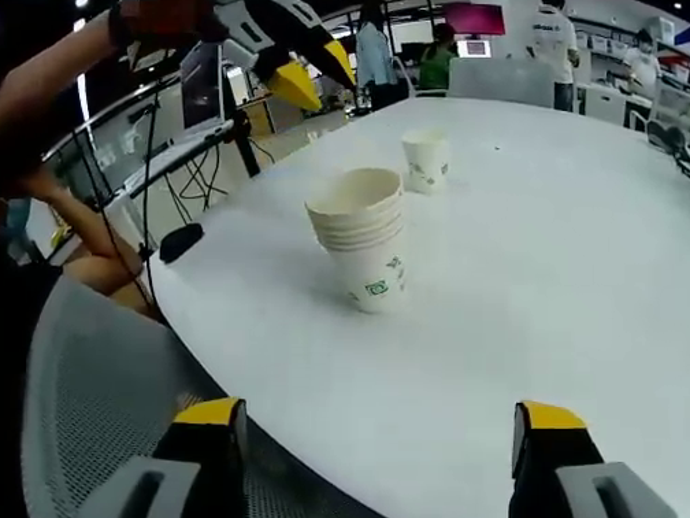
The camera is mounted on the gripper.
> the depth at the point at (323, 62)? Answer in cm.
Roughly 21.2 centimeters from the viewpoint.
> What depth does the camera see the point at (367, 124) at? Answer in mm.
843 millimeters from the camera.
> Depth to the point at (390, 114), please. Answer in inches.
It's 35.2 inches away.
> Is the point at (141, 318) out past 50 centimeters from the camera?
Nope
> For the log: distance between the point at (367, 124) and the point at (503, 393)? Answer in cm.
~85.6 centimeters
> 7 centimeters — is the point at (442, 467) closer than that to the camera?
Nope
